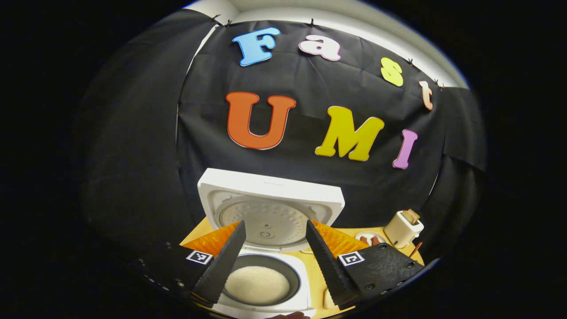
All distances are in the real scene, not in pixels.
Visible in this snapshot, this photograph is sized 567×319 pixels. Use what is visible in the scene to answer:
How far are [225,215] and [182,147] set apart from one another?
59.5cm

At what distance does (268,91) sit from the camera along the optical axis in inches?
21.40

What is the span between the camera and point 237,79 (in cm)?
51.8

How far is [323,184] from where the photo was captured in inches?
28.25

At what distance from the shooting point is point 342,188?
72.7 centimetres

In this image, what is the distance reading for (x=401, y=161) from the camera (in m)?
0.633

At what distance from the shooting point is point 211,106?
554mm

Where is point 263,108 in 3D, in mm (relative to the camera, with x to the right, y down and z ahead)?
(-83, -266, 572)

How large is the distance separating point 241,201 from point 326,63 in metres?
0.701

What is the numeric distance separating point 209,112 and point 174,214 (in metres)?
0.664

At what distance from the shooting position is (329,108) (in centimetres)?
56.3

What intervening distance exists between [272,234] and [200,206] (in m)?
0.691

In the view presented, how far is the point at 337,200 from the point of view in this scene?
7.25 inches

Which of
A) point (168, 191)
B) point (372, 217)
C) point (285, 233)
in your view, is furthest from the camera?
point (372, 217)

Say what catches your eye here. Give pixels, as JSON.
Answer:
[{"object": "white rice cooker", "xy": [304, 275]}]

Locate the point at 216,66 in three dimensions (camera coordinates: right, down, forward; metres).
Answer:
(-0.319, -0.528, 0.481)

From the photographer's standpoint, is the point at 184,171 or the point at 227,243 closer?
the point at 227,243

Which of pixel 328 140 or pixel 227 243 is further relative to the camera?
pixel 328 140
